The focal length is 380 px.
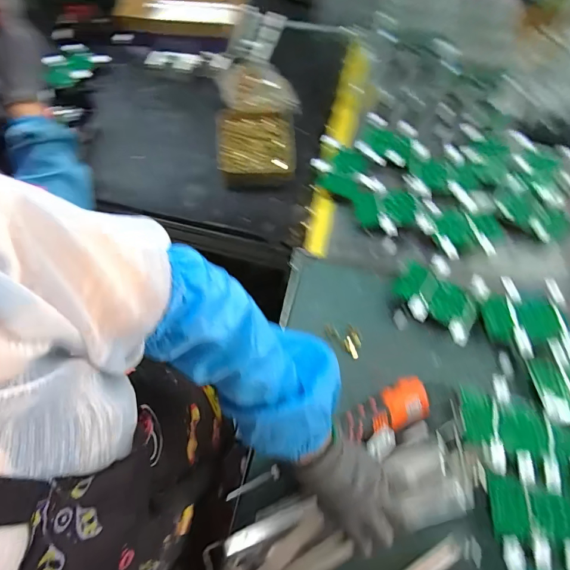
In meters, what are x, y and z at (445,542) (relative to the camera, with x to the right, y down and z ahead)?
(0.184, 0.301, 0.481)

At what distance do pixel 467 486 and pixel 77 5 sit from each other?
1.234 meters

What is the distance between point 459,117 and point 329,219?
1.206 ft

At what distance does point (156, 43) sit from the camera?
81.4 centimetres

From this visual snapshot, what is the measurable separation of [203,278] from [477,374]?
0.481 m

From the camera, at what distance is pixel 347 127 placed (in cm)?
86.7

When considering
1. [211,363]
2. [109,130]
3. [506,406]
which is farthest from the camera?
[109,130]

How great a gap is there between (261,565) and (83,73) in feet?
3.235

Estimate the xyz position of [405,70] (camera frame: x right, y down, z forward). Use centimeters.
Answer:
(25.3, -46.3, 82.6)

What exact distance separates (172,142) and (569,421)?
2.688ft

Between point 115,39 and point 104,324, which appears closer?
point 104,324

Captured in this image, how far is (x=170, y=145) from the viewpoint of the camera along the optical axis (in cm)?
77.7

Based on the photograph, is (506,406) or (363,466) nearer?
(363,466)

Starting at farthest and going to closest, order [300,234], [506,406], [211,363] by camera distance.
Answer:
[300,234]
[506,406]
[211,363]

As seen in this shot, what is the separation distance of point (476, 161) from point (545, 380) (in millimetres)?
410

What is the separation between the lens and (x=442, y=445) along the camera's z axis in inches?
21.03

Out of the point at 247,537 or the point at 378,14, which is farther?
the point at 378,14

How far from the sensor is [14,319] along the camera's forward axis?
172mm

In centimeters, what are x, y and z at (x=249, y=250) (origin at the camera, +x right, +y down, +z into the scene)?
(-7.2, -6.8, 72.0)

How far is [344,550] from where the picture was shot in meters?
0.487

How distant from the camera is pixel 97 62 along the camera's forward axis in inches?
32.75

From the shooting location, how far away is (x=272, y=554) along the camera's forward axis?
1.525 feet

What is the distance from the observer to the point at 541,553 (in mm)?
482
